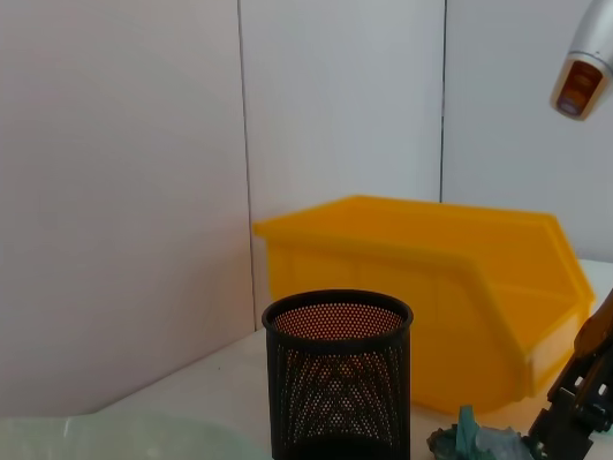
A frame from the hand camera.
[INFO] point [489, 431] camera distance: 15.8 inches
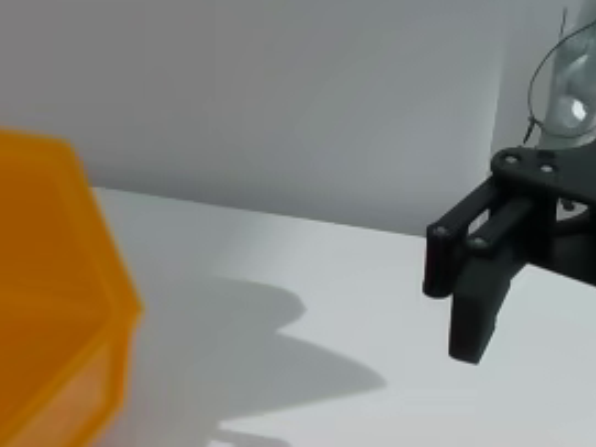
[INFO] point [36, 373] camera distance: 19.5 inches
